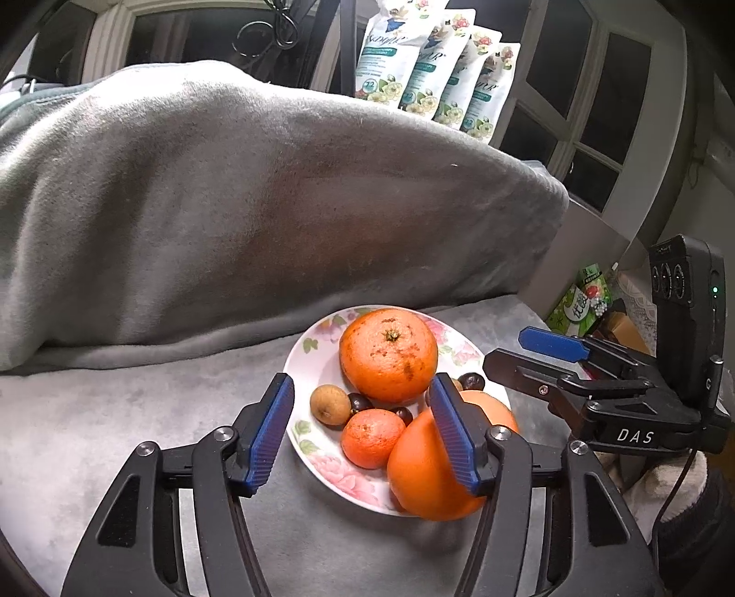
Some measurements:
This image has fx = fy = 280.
Question: If you stood opposite the camera facing the lens, which side is the grey blanket-covered seat @ column 187, row 214 on, left or right?
Answer: Right

Question: Suppose a tracker confused the two and placed the small brown round fruit @ column 330, row 402 at the grey blanket-covered seat @ column 187, row 214's location. In the image, is its error toward the left or right?
Answer: Left

